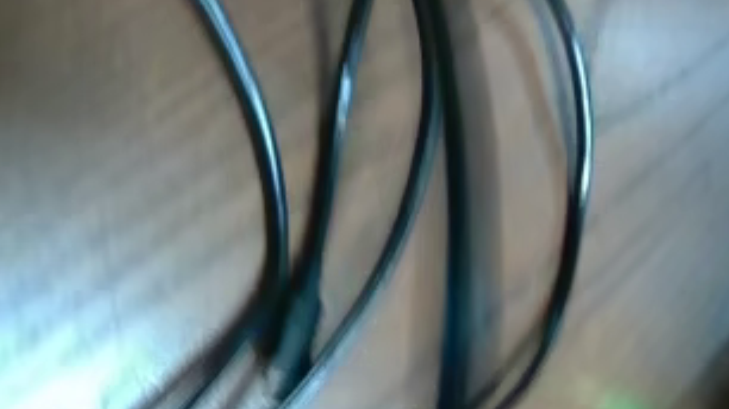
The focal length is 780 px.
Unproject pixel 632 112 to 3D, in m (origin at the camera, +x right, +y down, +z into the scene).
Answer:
(0.084, -0.030, 0.267)

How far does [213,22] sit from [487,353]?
0.433ft

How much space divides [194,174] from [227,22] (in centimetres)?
3.4

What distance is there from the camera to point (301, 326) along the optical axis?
0.191m

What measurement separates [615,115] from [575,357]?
0.080 meters

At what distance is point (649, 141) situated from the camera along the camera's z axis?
0.275m

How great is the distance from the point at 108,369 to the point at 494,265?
0.119 metres

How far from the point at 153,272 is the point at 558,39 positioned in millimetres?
140

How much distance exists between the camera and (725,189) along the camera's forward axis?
1.025 ft

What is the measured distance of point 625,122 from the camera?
10.42 inches

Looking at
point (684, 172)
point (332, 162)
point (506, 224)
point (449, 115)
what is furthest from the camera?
point (684, 172)

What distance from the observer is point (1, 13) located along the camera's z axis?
0.436 ft

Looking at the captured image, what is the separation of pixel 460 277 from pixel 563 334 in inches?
2.19

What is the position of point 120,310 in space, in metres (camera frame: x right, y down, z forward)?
(-0.052, 0.023, 0.159)

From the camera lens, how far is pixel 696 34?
0.283 m

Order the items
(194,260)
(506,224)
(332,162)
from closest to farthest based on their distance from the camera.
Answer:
(194,260)
(332,162)
(506,224)

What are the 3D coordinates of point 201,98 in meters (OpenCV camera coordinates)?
(-0.035, -0.023, 0.163)

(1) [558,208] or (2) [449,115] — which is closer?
(2) [449,115]

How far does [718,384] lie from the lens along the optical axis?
33.6cm

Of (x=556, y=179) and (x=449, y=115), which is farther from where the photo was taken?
(x=556, y=179)

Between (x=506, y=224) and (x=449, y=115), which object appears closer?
(x=449, y=115)

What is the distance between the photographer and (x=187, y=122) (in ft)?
0.531

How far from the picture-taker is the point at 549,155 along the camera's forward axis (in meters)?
0.243
